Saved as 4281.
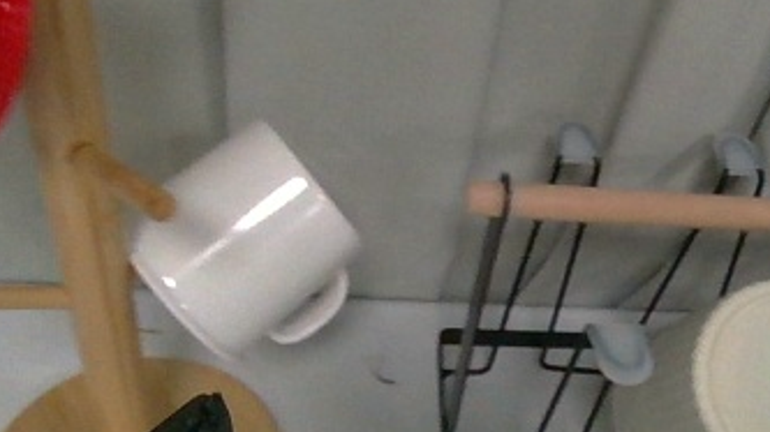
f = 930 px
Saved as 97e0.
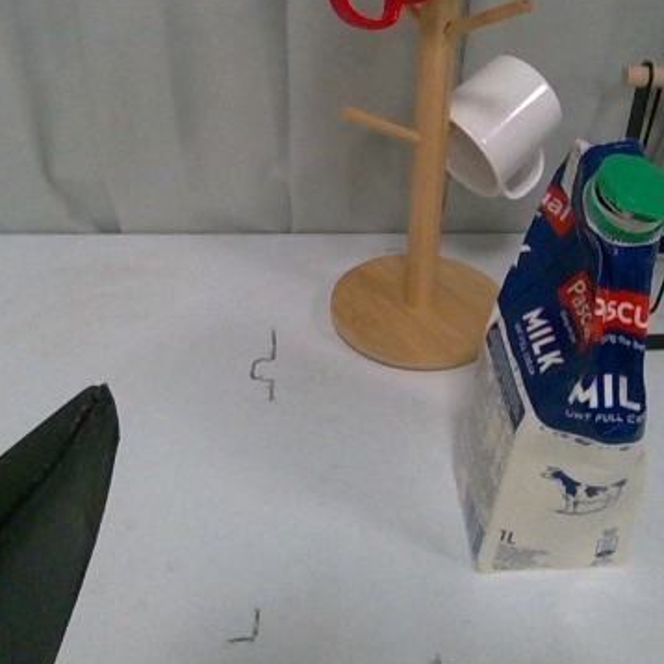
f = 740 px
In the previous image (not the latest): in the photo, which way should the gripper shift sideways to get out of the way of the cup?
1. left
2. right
2

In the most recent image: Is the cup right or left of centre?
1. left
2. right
2

